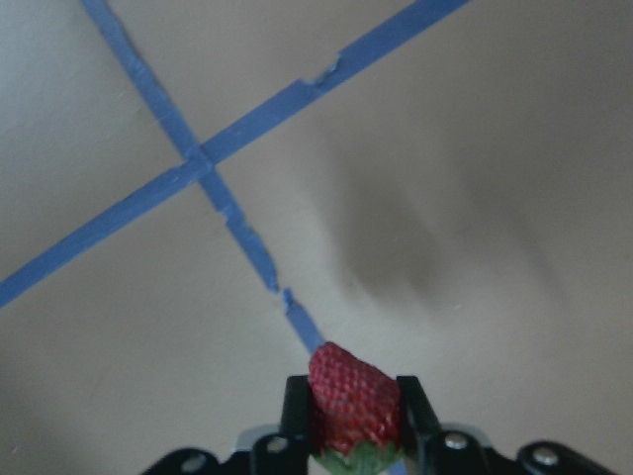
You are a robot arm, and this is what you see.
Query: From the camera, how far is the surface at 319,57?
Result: 6.7 inches
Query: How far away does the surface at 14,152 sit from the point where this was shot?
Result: 7.9 inches
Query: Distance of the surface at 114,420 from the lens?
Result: 9.1 inches
